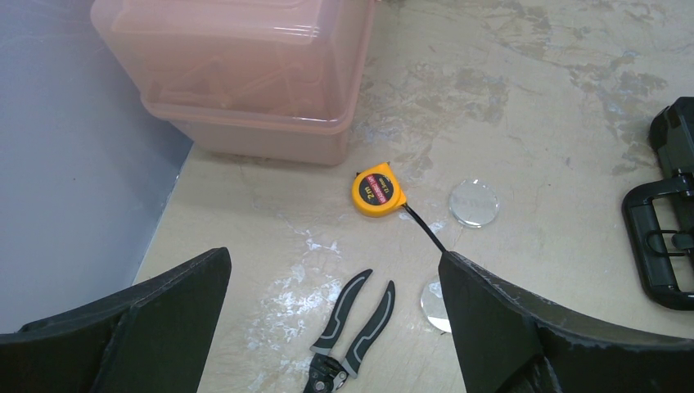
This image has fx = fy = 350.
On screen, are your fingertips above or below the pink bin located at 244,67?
Below
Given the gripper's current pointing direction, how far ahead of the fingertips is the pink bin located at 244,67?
About 19.2 centimeters
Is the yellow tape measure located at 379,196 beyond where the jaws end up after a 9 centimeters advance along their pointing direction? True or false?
True
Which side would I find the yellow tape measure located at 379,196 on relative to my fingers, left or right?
Right
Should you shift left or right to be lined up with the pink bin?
Left
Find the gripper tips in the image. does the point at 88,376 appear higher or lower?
Lower
